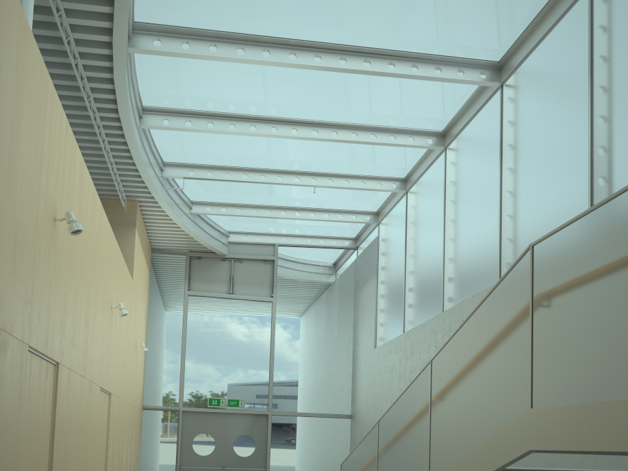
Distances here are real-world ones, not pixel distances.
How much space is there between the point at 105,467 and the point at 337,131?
5921 mm

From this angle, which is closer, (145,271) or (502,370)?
(502,370)

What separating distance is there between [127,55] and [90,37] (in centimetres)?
62

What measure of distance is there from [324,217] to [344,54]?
204 inches

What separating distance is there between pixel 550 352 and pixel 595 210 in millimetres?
778

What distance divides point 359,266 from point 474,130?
5.68 m

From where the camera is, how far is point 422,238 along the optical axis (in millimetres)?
10135

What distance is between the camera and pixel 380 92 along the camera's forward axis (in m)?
8.64

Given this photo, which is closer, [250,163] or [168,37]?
[168,37]

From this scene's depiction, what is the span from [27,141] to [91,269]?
246 cm

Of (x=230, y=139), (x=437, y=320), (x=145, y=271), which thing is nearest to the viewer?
(x=437, y=320)

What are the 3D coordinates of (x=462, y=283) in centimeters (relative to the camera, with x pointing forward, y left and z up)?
(827, -208, -65)

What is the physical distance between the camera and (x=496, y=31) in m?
7.51

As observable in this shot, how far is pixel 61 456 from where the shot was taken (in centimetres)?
500

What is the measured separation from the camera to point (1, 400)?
3544mm

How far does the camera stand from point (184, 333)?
12.9 metres

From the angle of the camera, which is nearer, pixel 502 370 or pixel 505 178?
pixel 502 370

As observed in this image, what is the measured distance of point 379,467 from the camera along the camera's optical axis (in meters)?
5.85

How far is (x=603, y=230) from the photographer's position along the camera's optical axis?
302 cm

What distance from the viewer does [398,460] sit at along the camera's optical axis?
210 inches

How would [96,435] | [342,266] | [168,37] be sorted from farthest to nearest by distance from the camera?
[342,266] → [168,37] → [96,435]

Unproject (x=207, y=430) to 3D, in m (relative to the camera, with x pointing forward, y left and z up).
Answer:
(12.36, 2.38, -4.21)

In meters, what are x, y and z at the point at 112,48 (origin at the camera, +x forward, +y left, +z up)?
(6.80, 2.06, 1.82)
